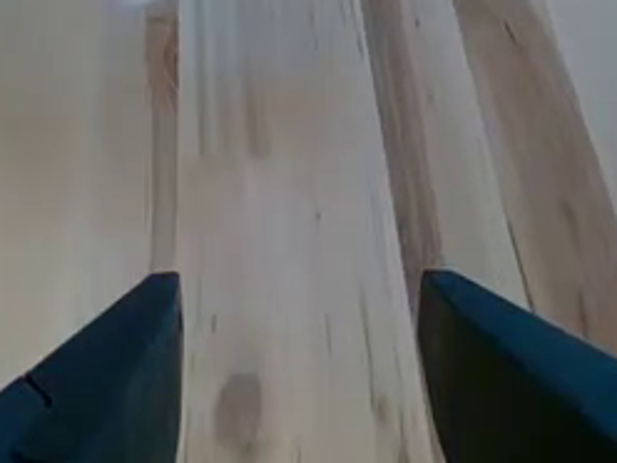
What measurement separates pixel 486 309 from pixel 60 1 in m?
0.34

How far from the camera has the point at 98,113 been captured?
0.35 meters

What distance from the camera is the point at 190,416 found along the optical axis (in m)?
0.28

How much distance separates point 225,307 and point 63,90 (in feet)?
0.42

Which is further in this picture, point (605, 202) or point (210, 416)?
point (605, 202)

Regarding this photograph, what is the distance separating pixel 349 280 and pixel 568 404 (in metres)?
0.24

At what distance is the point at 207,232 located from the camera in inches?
12.64

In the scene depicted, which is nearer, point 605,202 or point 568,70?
point 605,202

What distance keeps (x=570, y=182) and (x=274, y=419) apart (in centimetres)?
15.6

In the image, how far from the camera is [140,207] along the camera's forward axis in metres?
0.32

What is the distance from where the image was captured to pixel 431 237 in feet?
1.06

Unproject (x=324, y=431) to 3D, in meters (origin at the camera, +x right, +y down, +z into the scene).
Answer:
(0.005, 0.068, 0.286)

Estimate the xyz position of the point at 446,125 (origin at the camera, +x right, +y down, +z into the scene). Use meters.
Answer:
(0.058, -0.046, 0.351)

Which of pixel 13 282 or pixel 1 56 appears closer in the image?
pixel 13 282

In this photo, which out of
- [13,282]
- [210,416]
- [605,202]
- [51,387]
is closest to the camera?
[51,387]

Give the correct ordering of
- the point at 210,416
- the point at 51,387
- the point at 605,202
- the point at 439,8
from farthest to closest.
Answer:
the point at 439,8 > the point at 605,202 > the point at 210,416 > the point at 51,387

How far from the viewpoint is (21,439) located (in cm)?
6.2

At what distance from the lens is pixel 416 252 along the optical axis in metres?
0.32

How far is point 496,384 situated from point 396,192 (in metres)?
0.25

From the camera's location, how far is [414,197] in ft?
1.09

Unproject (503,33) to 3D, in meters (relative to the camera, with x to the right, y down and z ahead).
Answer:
(0.090, -0.093, 0.378)

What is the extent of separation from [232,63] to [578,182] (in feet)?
0.52

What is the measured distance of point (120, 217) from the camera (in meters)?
0.32
